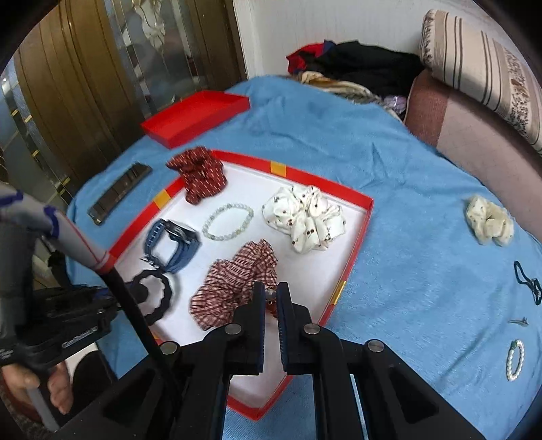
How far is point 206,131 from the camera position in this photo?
1.385 feet

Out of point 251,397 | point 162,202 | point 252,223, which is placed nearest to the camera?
point 251,397

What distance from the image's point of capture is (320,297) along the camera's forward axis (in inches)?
7.63

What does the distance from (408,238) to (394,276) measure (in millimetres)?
61

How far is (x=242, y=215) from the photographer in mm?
261

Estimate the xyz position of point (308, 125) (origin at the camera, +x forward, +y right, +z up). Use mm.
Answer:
(386, 84, 225)

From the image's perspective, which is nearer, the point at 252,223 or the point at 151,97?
the point at 252,223

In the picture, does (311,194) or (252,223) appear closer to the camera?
(311,194)

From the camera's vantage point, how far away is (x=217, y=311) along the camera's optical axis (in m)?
0.166

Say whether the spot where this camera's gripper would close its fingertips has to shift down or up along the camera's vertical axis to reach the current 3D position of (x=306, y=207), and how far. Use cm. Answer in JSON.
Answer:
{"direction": "up", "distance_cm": 6.5}

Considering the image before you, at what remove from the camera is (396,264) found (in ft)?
0.678

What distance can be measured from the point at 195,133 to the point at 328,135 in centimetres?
28.3

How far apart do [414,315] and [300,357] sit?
18.4 cm

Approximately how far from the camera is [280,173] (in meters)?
0.283

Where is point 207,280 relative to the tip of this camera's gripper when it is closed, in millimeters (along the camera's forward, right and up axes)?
(57, -57, -8)

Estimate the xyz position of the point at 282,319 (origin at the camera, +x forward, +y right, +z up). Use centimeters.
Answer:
(8.9, 0.7, -3.9)

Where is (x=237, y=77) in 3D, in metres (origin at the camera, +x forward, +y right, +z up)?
(0.873, -0.160, 0.831)

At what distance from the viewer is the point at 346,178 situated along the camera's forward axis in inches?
11.47

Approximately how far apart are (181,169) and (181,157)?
0.81 inches

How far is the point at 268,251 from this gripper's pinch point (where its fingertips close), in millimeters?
78

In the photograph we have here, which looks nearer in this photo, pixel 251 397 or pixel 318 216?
pixel 251 397

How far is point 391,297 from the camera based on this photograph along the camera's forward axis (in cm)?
18.6

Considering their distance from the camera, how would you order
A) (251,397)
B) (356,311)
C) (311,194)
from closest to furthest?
(251,397) < (356,311) < (311,194)

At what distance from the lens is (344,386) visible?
4.7cm

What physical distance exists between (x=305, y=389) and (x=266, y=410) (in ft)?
0.140

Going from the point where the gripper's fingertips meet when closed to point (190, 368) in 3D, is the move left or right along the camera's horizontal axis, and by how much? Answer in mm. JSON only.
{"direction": "left", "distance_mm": 29}

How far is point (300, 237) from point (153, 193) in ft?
0.868
